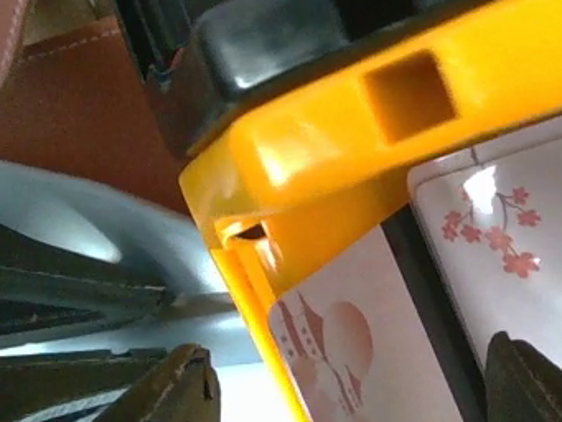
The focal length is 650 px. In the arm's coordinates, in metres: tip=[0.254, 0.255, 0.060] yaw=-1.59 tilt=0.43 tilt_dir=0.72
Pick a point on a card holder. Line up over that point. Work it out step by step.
Card holder: at (56, 104)
Going straight down, the gripper lands at: (387, 325)
Gap right in the image: about -0.091 m
Gap up in the image: about 0.037 m
Image right, in the arm's axes = (cos(yaw), sin(yaw)) = (cos(-1.59), sin(-1.59)) = (-0.019, -1.000)
Image up, in the arm's axes = (-sin(yaw), cos(yaw)) = (1.000, -0.019)
Move = gap right * image right + gap up * image up = -0.091 * (-0.019, -1.000) + 0.037 * (1.000, -0.019) = (0.039, 0.090) m
Goal = tip + move = (0.254, 0.255) + (0.039, 0.090) = (0.293, 0.345) m
Length of the move = sqrt(0.039^2 + 0.090^2) = 0.098 m
Already lined up (within 0.02 m)? 0.098 >= 0.02, so no
